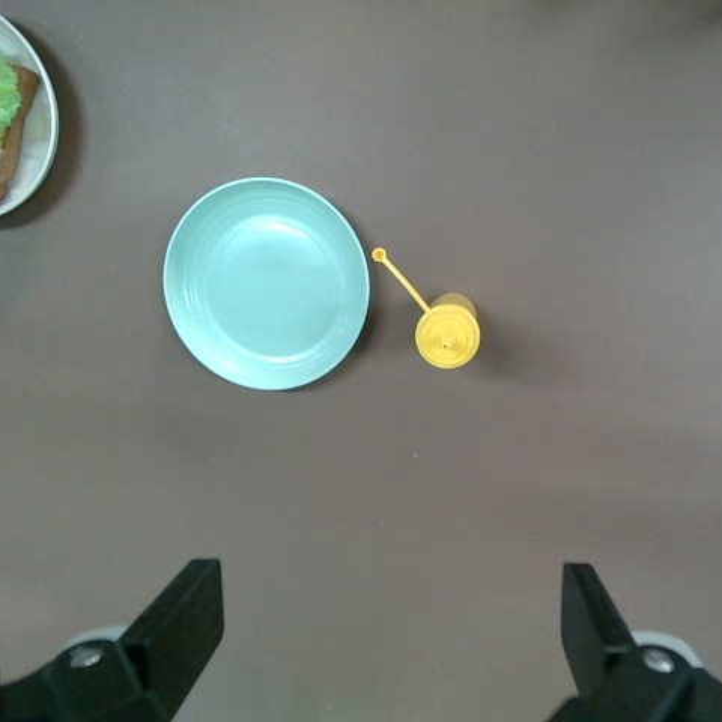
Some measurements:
Operator: Determine the physical width of the mint-green plate. [meters]
Robot: 0.200
Operator: Say which is nearer to the lens: the mint-green plate or the yellow squeeze bottle.
Robot: yellow squeeze bottle
